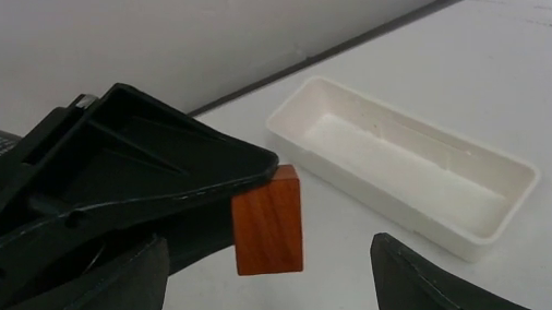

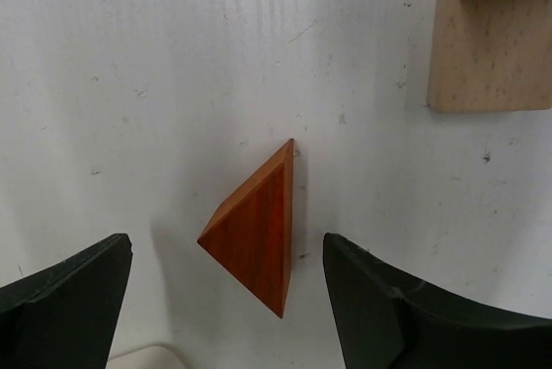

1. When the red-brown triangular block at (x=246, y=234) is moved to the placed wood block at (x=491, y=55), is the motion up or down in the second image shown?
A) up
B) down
A) up
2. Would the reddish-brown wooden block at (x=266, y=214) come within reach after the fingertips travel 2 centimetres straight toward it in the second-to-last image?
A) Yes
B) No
B) No
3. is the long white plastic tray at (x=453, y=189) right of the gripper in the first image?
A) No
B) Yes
B) Yes
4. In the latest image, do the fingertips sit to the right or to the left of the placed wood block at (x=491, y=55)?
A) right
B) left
B) left
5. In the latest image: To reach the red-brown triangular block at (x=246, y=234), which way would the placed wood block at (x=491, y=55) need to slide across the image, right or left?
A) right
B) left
B) left
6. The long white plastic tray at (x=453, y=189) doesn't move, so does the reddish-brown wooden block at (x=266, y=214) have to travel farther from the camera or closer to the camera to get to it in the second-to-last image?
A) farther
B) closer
A) farther
